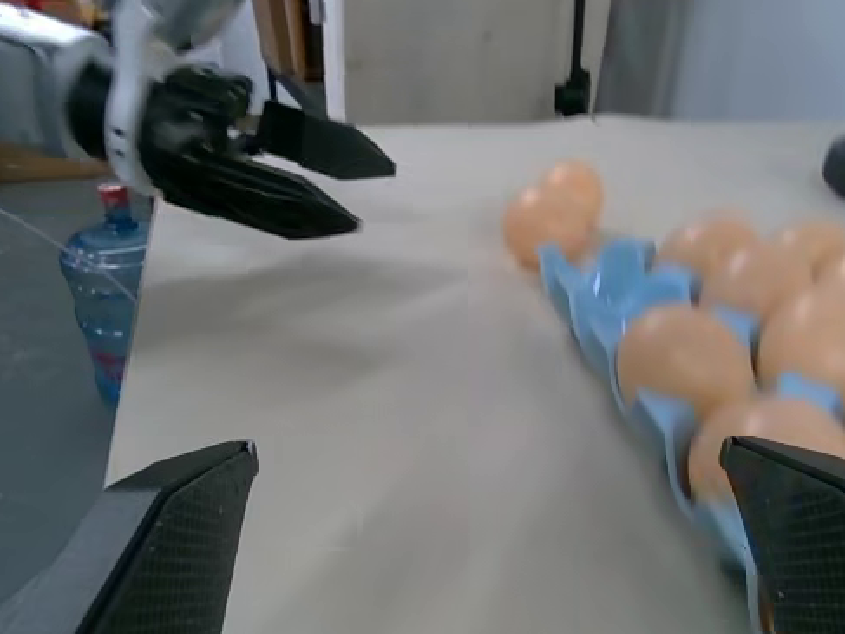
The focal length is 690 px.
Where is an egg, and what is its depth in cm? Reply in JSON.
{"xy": [679, 351], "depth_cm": 22.2}
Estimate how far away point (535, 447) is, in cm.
24.9
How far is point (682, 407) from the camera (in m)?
0.213
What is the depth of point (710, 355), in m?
0.219
